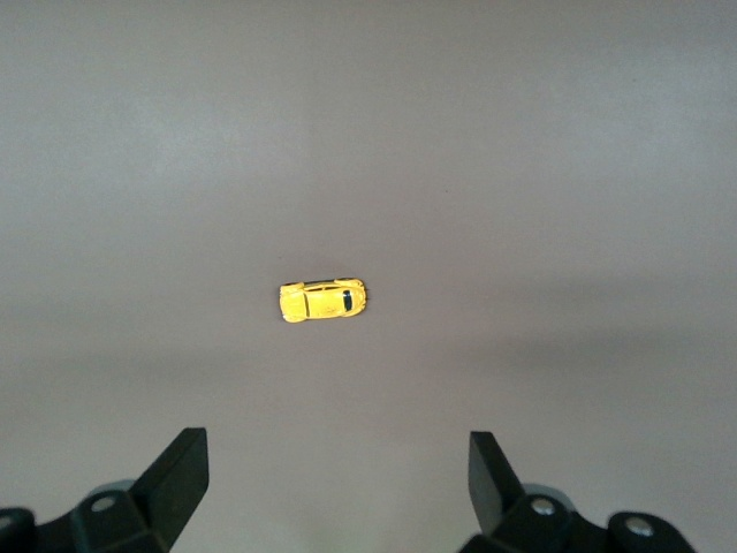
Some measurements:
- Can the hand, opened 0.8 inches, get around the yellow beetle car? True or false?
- False
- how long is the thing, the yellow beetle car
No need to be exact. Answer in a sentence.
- I'd say 4 inches.
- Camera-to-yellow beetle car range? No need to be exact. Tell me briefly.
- 21 inches from the camera.
